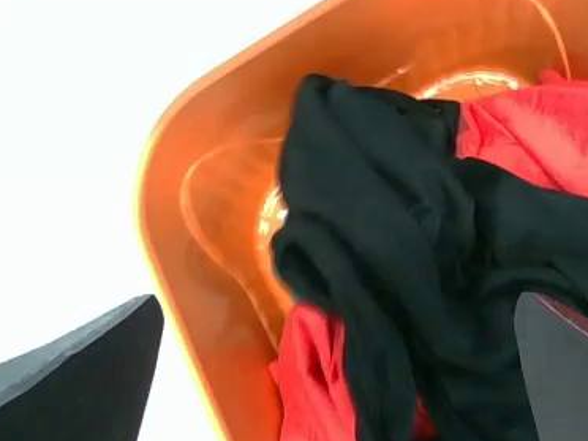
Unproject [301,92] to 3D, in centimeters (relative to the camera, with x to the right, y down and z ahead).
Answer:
(0.4, -6.7, 32.5)

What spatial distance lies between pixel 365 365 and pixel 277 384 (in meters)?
0.12

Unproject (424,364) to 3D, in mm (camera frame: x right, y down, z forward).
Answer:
(59, 65, 272)

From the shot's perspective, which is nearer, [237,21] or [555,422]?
[555,422]

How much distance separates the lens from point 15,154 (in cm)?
59.7

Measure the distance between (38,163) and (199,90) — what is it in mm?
301

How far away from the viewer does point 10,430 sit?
0.285 ft

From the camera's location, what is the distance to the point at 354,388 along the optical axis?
0.28 m

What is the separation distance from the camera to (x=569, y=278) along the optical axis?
260mm

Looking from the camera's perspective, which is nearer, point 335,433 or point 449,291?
point 449,291

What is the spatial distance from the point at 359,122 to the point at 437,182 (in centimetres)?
5.0

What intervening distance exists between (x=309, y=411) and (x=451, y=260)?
128 millimetres

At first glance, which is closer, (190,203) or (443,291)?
(443,291)

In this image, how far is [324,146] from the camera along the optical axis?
30.6 centimetres

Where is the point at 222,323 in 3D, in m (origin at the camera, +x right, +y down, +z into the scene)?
(-0.042, 0.061, 0.365)

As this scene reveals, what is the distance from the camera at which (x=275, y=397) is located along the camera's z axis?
0.37 m

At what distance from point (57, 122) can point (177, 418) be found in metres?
0.29

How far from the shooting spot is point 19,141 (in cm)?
59.9

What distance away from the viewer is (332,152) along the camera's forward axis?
302 millimetres

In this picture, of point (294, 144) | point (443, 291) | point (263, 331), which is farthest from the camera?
point (263, 331)

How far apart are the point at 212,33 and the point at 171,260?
27.9cm

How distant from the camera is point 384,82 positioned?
412 mm

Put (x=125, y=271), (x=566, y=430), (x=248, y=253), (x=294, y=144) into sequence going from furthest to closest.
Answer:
(x=125, y=271) → (x=248, y=253) → (x=294, y=144) → (x=566, y=430)
